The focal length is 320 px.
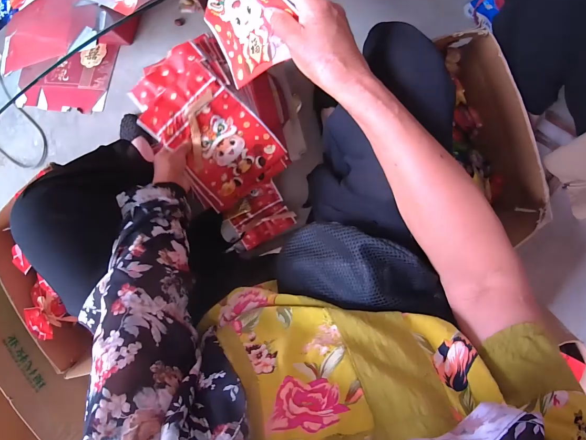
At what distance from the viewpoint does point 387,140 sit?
0.850 feet

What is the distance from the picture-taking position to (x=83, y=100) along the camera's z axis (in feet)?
2.353

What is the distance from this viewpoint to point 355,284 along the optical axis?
32.4cm

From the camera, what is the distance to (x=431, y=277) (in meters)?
0.309

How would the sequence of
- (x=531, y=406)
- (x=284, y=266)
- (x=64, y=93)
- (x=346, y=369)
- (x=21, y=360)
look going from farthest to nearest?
1. (x=64, y=93)
2. (x=21, y=360)
3. (x=284, y=266)
4. (x=346, y=369)
5. (x=531, y=406)

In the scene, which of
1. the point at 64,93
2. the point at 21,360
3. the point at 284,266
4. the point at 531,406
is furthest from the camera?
the point at 64,93

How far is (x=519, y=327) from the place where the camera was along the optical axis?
208mm

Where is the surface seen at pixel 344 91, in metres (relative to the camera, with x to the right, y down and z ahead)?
(0.045, -0.105, 0.252)

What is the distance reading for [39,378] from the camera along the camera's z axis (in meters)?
0.517

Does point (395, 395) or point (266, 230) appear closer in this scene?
point (395, 395)

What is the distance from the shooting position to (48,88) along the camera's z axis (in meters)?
0.698

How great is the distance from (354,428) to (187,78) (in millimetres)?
520

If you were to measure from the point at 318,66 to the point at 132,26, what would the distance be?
2.379ft

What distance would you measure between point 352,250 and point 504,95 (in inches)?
20.39

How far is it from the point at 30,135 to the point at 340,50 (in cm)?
96.8

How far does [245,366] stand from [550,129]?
106.7cm

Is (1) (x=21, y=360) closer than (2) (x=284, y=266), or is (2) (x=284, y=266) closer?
(2) (x=284, y=266)

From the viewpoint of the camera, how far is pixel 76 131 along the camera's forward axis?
0.731 m

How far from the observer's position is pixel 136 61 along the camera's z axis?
71.1 cm

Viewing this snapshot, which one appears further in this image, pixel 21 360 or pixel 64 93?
pixel 64 93

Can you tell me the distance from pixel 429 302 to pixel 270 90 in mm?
476

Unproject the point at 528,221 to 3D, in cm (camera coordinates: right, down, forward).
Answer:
(58.7, 0.3, 64.4)

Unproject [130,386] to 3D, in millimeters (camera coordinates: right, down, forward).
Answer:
(-123, 131, 205)
